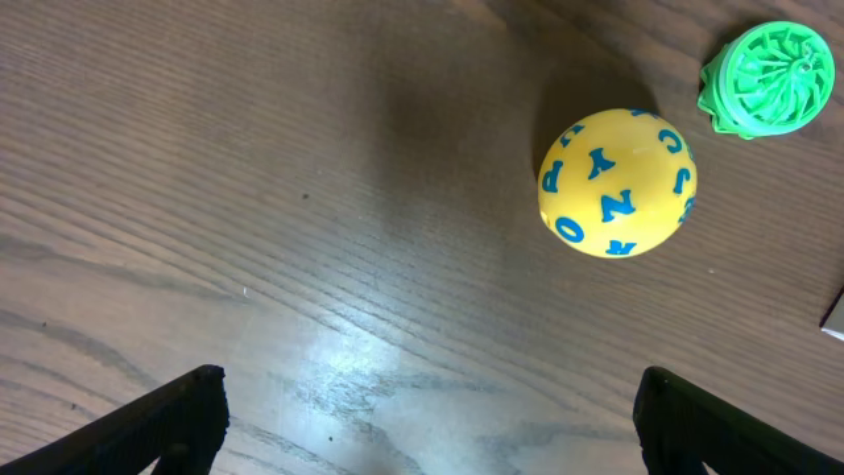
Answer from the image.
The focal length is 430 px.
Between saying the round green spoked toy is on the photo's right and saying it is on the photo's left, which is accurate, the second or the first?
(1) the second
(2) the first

2

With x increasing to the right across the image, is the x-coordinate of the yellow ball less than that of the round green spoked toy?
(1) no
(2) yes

2

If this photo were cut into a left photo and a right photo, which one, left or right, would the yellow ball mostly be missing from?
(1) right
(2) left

2

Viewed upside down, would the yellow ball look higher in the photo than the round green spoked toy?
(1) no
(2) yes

2

